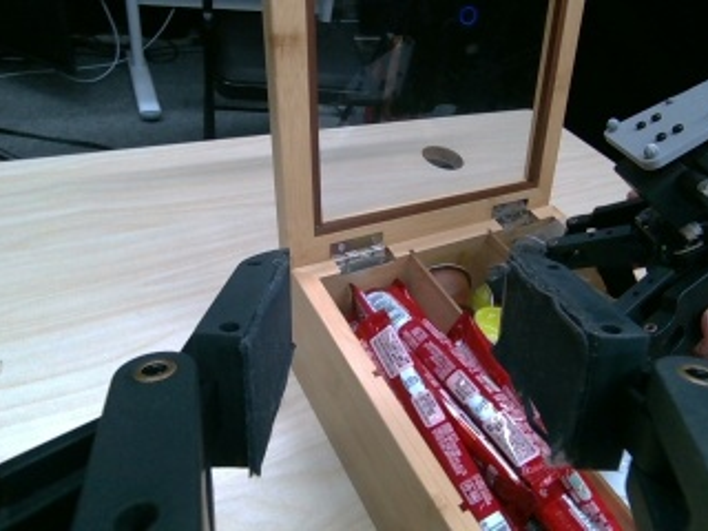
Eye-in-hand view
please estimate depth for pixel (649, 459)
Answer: Around 6.8 cm
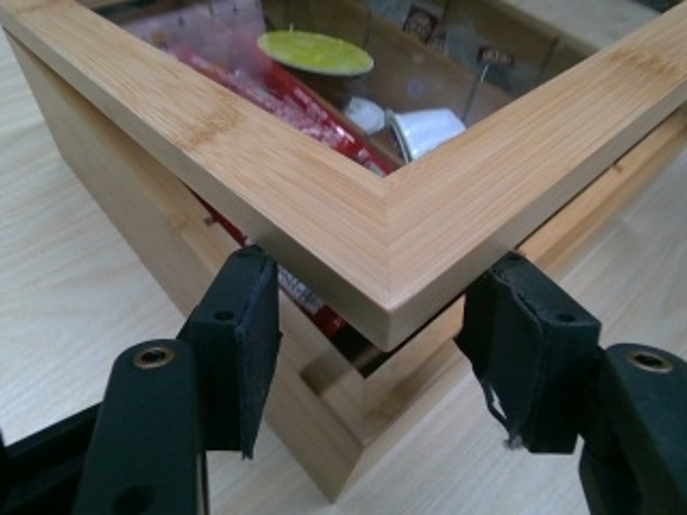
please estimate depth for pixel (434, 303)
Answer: Around 8.3 cm
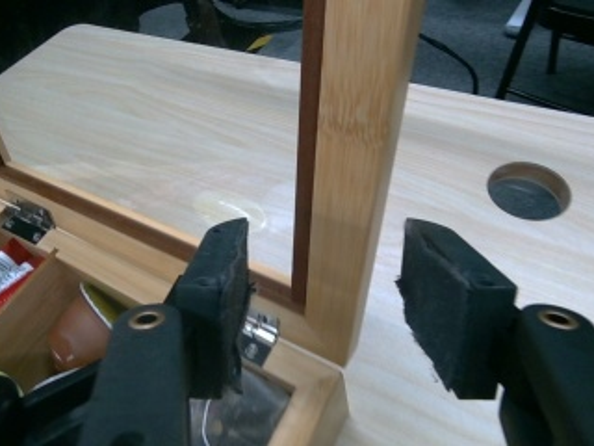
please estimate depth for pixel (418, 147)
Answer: Around 30.3 cm
